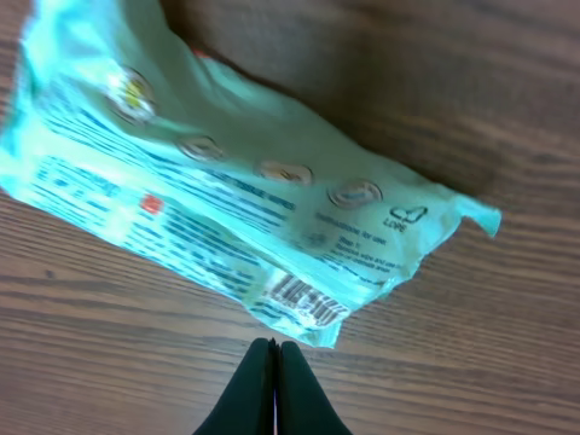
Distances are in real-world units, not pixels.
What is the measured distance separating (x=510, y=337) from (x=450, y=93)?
0.315ft

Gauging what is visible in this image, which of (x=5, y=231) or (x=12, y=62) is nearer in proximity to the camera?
(x=12, y=62)

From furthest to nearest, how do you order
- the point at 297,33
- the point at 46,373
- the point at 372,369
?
the point at 46,373 > the point at 372,369 > the point at 297,33

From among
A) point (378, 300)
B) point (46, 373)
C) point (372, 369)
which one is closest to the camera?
point (378, 300)

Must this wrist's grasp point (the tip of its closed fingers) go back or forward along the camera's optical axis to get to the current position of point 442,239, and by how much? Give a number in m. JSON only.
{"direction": "forward", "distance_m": 0.023}

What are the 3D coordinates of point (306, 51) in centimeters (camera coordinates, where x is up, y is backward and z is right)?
(4.4, -10.3, 0.4)

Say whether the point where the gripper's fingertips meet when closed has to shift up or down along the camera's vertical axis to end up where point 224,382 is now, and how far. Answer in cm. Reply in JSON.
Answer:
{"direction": "down", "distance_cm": 4.4}

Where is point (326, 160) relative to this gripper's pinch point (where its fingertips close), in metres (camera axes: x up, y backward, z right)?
(0.050, -0.013, 0.013)

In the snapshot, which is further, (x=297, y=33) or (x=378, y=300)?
(x=378, y=300)

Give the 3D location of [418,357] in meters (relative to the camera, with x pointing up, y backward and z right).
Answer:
(-0.056, -0.158, 0.051)

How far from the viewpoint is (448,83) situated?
0.103 meters

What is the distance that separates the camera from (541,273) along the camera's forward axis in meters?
0.130

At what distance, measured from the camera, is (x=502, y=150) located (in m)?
0.110

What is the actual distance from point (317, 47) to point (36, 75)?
0.075 meters

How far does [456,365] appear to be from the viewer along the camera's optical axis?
0.158m

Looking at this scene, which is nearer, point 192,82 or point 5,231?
point 192,82

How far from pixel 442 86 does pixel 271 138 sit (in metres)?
0.047

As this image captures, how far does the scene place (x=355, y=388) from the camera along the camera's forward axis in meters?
0.174

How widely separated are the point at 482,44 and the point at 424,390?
0.137m

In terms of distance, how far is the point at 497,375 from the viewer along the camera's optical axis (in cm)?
15.8

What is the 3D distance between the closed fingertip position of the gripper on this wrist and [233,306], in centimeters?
6.4

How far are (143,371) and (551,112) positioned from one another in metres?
0.193

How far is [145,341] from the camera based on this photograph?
0.578ft

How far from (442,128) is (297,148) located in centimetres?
4.1

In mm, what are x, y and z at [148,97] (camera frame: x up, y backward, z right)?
(30, -96, -36)

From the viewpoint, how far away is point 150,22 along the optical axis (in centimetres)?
9.8

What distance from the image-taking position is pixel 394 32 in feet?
0.322
